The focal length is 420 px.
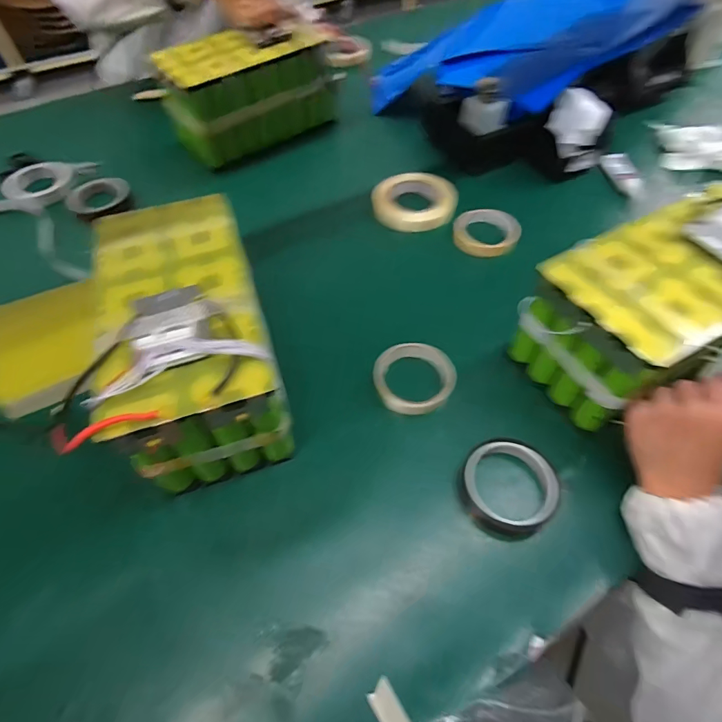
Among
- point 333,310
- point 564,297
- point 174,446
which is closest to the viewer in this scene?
point 174,446

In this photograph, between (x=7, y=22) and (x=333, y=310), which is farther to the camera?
(x=7, y=22)

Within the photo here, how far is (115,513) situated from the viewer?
0.417m

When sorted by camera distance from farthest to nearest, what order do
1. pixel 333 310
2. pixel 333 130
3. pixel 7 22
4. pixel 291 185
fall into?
pixel 7 22, pixel 333 130, pixel 291 185, pixel 333 310

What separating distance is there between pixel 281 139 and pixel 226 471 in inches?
24.29

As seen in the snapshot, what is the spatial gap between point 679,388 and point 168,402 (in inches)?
17.90

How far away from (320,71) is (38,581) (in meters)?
0.849

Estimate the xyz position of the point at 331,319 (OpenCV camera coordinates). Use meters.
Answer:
(-0.040, -0.057, 0.573)

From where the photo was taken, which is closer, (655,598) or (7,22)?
(655,598)

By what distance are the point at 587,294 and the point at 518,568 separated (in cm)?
27.3

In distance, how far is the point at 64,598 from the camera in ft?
1.240

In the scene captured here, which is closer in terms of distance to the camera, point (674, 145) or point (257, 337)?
point (257, 337)

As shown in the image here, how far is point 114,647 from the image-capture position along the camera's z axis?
36.1cm

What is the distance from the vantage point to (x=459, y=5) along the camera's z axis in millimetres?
1361

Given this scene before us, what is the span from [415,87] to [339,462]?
2.539ft

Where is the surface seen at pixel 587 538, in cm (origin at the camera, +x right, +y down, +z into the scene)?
(21.9, 17.2, 40.9)

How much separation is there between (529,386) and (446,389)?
0.106 metres

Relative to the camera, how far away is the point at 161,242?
0.441m

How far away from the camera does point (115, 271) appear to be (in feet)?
1.365

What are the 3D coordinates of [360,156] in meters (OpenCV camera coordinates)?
(-0.001, -0.367, 0.756)

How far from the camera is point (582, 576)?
396 mm

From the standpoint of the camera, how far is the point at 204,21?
35.54 inches

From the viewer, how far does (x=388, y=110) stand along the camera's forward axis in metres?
0.831
